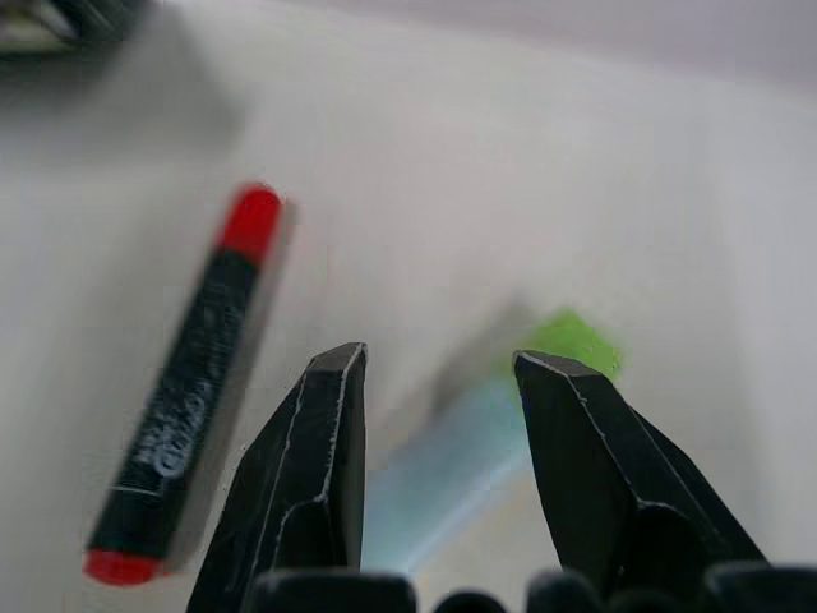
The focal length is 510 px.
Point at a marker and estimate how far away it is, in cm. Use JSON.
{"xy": [129, 545], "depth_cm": 11.9}
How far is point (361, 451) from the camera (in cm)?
8.4
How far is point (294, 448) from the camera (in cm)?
6.5
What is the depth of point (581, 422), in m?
0.072
